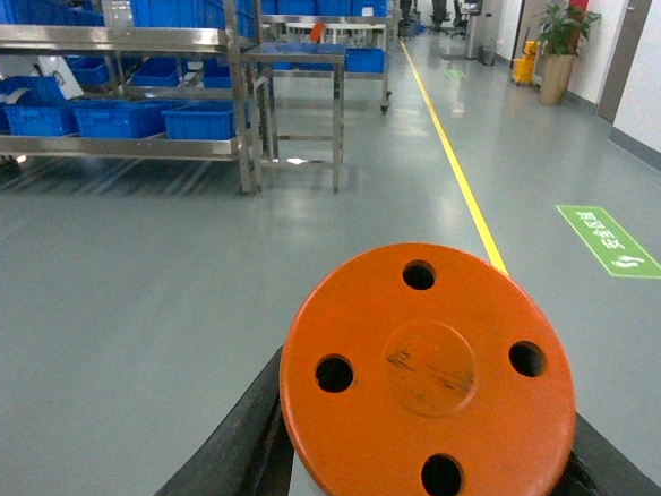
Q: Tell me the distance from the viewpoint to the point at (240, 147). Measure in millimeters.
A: Approx. 2523 millimeters.
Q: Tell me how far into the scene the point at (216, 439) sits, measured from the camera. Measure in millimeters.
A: Approx. 68 millimeters.
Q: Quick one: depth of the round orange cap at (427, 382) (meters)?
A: Approx. 0.066 meters.
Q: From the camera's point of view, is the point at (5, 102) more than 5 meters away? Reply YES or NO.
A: NO.
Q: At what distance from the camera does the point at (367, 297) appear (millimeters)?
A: Approx. 70 millimeters.
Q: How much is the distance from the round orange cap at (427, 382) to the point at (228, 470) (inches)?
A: Approx. 1.2 inches.
